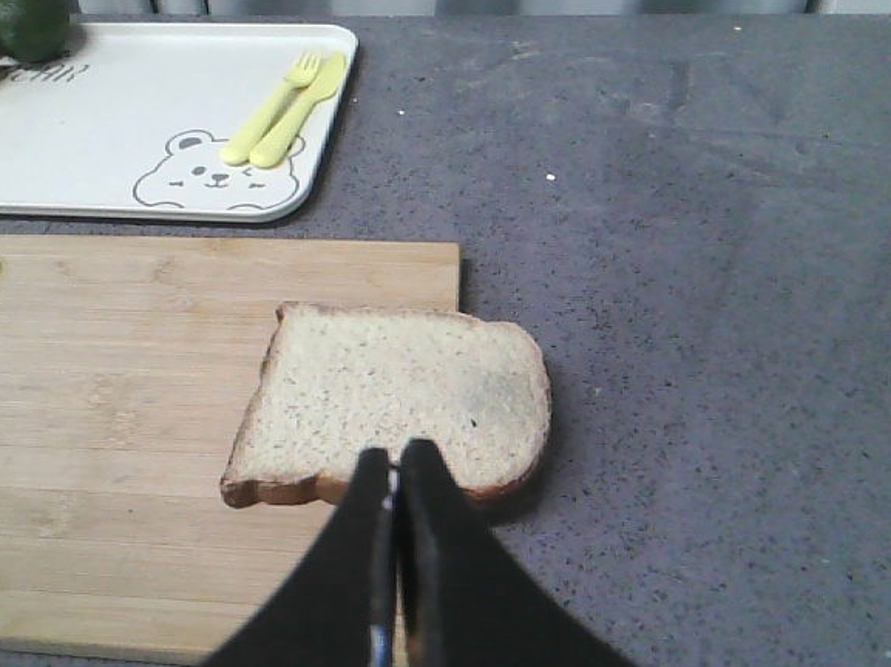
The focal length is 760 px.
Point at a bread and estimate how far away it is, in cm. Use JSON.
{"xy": [354, 380], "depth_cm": 35.8}
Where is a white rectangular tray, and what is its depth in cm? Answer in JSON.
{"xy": [113, 130], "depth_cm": 58.3}
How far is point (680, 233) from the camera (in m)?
0.469
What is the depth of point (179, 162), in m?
0.547
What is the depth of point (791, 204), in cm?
48.2
